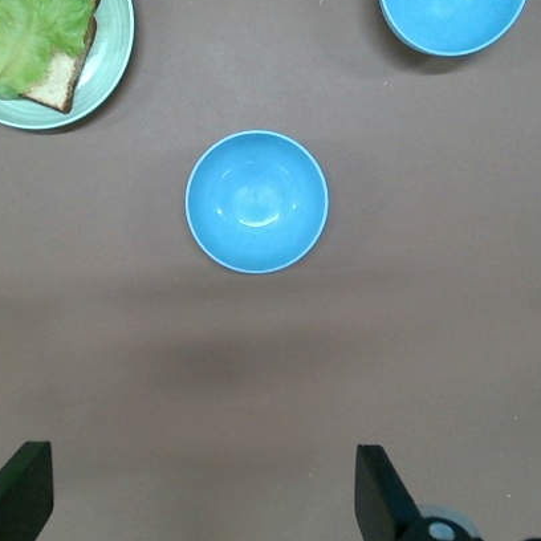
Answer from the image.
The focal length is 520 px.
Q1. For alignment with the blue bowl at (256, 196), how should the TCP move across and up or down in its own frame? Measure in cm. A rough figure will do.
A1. right by 3; up by 10

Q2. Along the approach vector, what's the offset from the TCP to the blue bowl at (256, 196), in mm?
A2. 370

